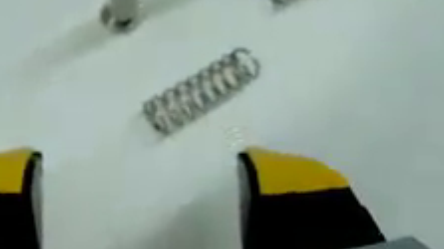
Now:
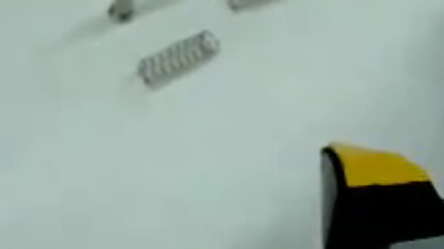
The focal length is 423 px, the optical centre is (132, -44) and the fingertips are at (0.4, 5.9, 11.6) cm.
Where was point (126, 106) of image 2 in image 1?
[133, 161]
